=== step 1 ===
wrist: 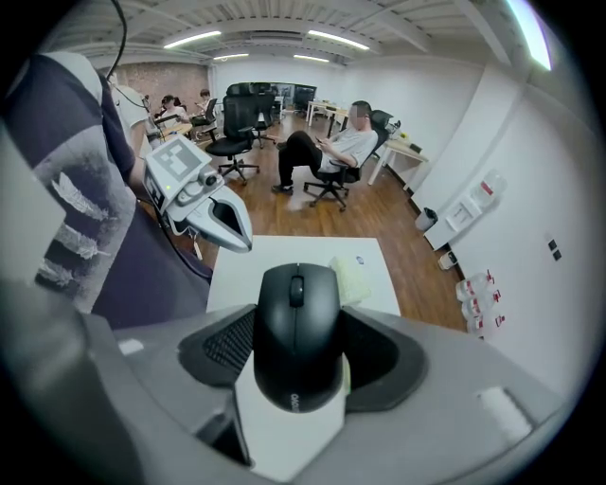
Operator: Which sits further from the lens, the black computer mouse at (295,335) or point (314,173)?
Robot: point (314,173)
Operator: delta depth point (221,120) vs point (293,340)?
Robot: approximately 3.38 m
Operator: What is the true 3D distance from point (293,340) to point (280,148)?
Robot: approximately 1.80 m
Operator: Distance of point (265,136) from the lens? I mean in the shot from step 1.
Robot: approximately 2.96 m
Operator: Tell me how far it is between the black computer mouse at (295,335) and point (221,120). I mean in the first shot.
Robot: approximately 5.68 m
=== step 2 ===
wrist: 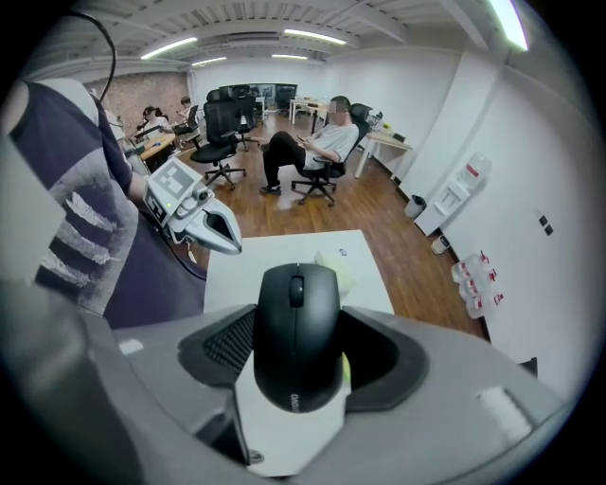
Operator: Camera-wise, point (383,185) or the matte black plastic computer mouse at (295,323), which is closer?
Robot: the matte black plastic computer mouse at (295,323)
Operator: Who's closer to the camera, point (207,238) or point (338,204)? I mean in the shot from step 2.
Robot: point (207,238)
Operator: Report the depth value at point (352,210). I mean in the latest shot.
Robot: approximately 1.90 m
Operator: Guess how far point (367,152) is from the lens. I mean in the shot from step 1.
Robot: approximately 1.22 m
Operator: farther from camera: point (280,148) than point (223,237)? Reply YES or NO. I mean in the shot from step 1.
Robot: YES
